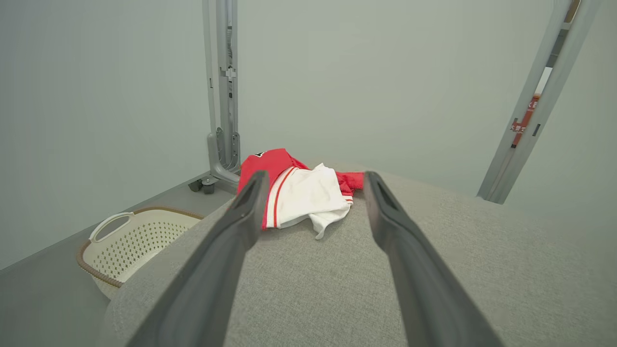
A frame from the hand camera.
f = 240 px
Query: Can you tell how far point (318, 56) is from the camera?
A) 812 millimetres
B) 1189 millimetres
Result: A
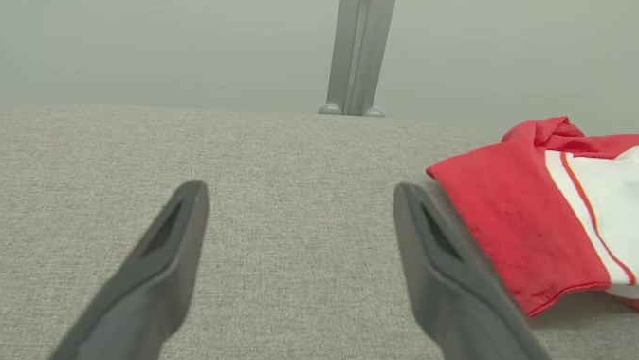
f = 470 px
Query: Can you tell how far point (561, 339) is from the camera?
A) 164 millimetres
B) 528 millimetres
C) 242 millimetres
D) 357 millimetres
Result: C
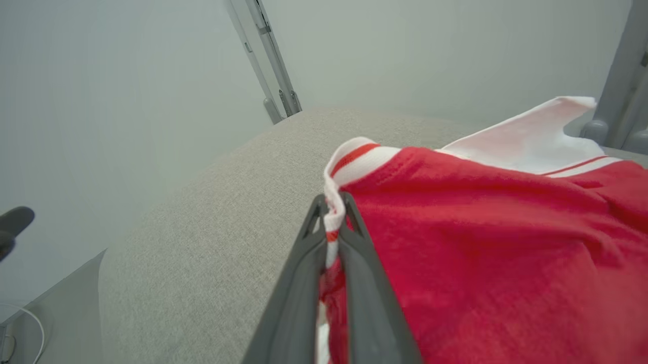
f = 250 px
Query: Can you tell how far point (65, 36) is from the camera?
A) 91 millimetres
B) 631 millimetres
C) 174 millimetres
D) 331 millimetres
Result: B
